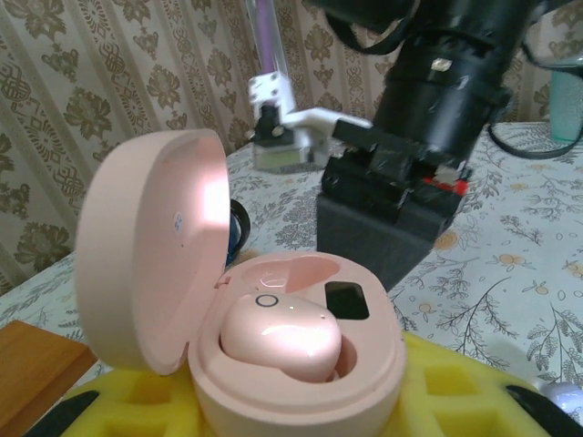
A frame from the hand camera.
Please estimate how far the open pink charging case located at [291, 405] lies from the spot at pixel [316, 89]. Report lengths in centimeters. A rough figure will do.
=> 81
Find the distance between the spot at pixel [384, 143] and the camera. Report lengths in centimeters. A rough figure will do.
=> 16
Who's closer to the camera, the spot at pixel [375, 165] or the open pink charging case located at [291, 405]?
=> open pink charging case located at [291, 405]
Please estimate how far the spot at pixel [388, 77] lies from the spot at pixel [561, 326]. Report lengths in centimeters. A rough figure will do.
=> 21
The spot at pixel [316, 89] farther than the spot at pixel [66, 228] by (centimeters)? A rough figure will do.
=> 29
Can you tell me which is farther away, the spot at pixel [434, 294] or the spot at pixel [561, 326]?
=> spot at pixel [434, 294]
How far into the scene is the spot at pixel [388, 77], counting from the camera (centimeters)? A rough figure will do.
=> 19
